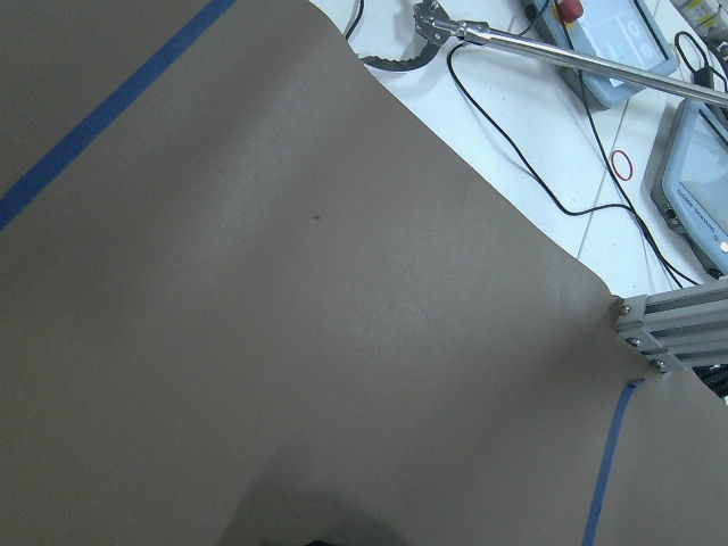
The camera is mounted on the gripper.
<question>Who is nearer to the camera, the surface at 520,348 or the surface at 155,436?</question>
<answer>surface at 155,436</answer>
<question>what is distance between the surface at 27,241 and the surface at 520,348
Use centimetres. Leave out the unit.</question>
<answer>30.1</answer>
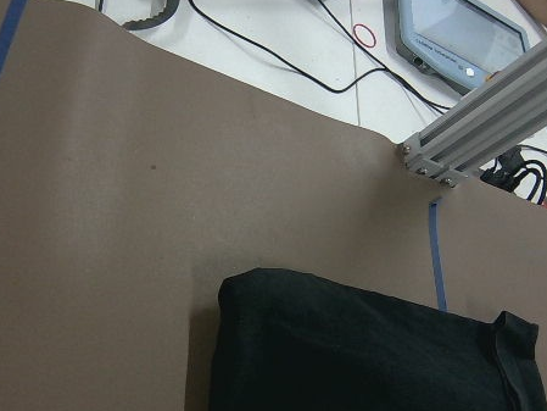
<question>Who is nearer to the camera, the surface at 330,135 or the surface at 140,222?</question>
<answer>surface at 140,222</answer>
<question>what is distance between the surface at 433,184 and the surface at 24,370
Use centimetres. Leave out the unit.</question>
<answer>41.3</answer>
